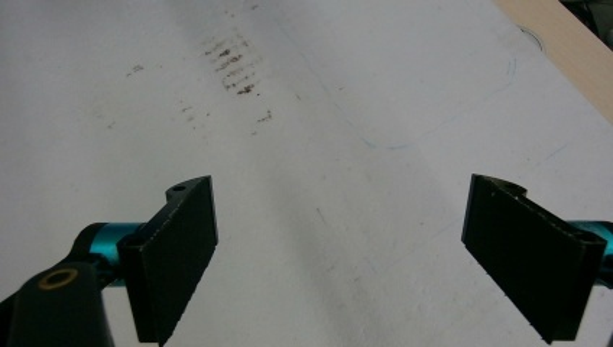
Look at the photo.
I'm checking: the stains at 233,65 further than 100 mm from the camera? yes
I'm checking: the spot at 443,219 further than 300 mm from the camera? no
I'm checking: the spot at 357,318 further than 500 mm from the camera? no
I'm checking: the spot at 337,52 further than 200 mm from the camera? yes
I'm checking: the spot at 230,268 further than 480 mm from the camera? no
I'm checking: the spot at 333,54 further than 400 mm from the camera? no
